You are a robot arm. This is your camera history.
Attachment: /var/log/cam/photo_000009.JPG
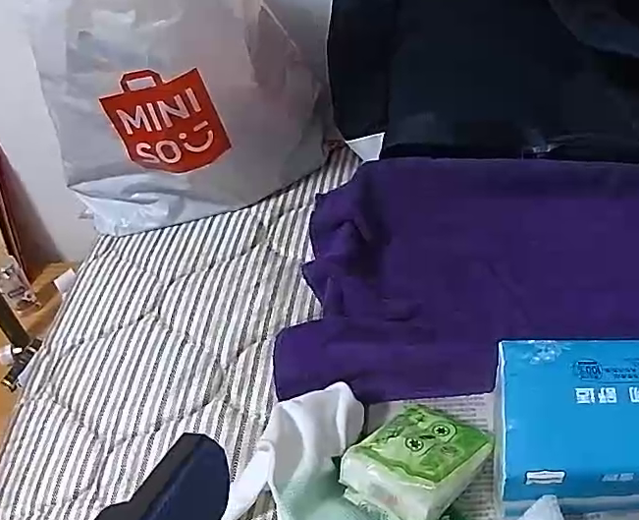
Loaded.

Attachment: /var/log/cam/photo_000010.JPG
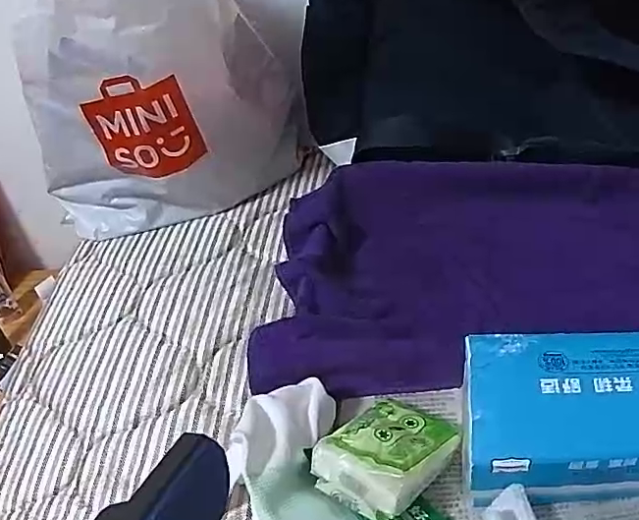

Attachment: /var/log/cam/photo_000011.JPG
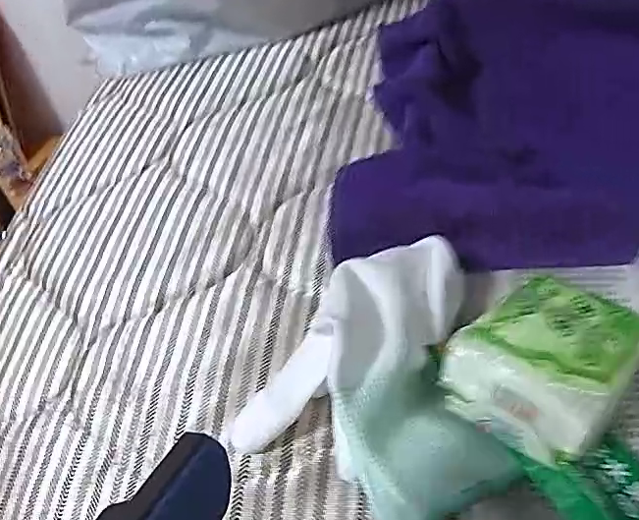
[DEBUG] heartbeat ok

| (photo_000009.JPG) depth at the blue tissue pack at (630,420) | 0.263m |
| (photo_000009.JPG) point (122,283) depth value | 0.507m |
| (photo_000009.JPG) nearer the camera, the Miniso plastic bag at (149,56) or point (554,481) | point (554,481) |
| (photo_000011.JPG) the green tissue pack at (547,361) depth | 0.174m |
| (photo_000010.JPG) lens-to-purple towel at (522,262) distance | 0.446m |
